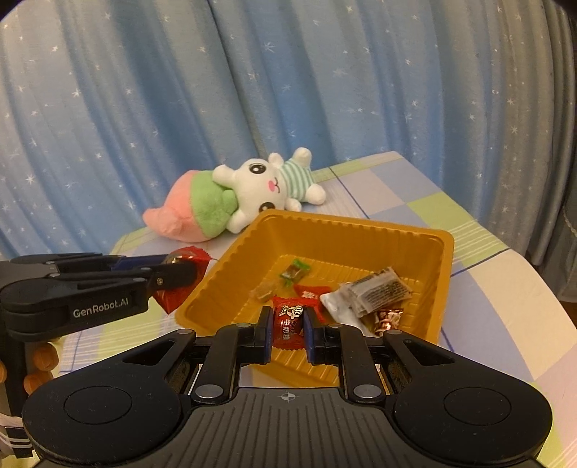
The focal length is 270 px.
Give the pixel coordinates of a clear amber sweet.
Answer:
[264,291]

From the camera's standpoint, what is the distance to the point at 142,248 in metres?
0.60

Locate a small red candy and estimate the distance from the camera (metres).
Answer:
[287,322], 0.137 metres

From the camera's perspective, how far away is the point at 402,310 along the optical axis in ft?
0.91

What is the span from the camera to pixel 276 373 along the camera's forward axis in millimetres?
222

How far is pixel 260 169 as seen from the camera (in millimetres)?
463

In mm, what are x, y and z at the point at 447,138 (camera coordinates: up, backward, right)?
(351, -695, 507)

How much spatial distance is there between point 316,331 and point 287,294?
0.26 metres

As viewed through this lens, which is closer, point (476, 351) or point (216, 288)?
point (476, 351)

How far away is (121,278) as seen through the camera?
0.13 m

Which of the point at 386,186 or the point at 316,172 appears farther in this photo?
the point at 316,172

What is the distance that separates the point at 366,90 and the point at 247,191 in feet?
1.30

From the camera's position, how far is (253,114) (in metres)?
0.58

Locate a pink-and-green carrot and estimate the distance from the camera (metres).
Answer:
[231, 197], 0.475 metres

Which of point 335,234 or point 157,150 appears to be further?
point 157,150

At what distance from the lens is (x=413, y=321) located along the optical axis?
27.7 cm

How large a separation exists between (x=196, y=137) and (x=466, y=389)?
0.79 metres

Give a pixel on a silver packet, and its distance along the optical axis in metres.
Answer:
(364, 295), 0.271 metres

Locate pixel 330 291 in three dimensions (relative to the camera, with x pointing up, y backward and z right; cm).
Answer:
(-5.4, -34.0, 5.5)

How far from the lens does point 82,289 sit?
0.11 meters

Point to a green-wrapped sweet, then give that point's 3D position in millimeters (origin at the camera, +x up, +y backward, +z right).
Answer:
(295,269), at (-28, -373, 10)

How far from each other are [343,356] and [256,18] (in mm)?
692

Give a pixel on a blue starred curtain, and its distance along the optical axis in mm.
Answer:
(252, 90), 545 mm
